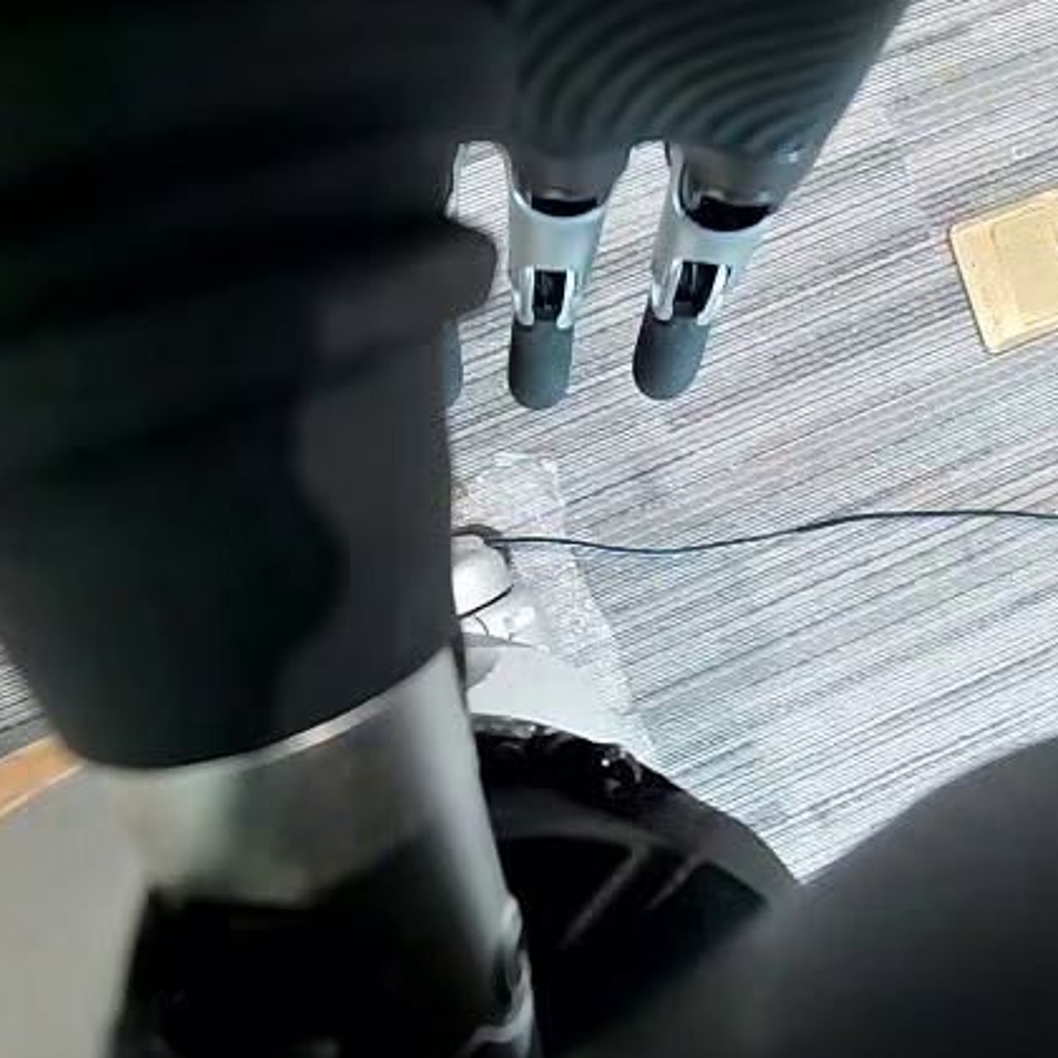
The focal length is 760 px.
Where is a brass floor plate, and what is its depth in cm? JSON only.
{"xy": [1018, 270], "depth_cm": 68.4}
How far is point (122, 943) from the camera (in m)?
0.08
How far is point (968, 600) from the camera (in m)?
0.71
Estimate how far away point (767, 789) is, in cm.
70.6
